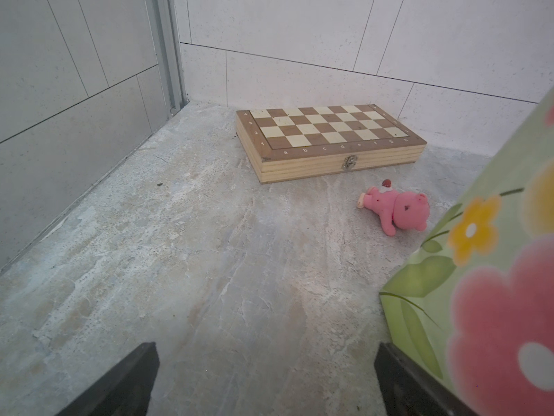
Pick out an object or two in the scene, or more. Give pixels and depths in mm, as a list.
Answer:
- paper bag [520, 252]: 87 mm

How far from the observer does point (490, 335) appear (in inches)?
3.58

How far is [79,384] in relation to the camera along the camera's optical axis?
0.125 metres

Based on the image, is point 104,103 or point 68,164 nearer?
point 68,164

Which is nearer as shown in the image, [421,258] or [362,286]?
[421,258]

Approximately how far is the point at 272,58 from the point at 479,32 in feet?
0.947

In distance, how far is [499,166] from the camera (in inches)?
4.22

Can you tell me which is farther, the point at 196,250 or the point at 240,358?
the point at 196,250

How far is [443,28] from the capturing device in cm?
34.7

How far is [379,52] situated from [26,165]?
1.533 feet

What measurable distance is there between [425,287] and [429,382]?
0.071 meters

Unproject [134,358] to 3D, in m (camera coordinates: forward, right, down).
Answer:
(0.076, -0.050, 0.049)

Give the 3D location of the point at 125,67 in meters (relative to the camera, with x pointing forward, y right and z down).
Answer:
(0.331, -0.216, -0.186)

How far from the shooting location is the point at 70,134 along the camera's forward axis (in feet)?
0.874

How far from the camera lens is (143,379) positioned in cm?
7.8

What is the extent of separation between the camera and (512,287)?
3.42 inches

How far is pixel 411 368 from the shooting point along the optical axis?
0.077m

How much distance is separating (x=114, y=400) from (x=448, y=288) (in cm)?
14.2
